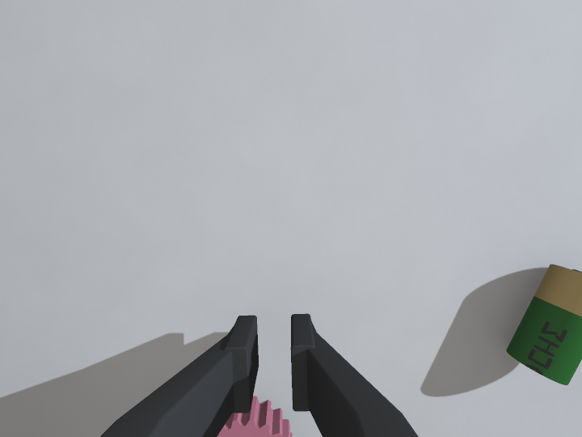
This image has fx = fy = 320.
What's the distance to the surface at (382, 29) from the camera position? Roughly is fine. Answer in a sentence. That's 151 millimeters.
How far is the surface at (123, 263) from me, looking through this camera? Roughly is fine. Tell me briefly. 161 millimeters, roughly.
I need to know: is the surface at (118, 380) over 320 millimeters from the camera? no
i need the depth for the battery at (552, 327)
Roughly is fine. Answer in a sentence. I'd say 146 millimeters.
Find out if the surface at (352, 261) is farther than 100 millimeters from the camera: yes
